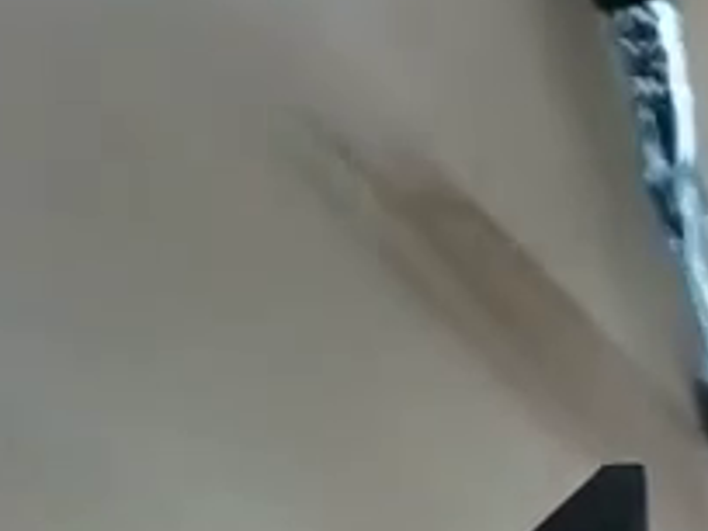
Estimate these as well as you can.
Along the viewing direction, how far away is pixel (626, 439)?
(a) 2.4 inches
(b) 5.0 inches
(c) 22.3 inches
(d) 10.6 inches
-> b
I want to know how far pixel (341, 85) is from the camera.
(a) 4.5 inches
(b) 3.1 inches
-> a
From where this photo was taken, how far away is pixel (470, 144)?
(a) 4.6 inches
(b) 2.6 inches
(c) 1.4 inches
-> a
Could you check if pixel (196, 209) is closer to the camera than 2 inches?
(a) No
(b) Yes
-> a
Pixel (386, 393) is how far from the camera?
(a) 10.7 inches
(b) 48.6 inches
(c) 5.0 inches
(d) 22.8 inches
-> c
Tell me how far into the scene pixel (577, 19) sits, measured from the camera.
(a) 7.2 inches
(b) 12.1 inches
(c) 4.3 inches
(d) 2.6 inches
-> c
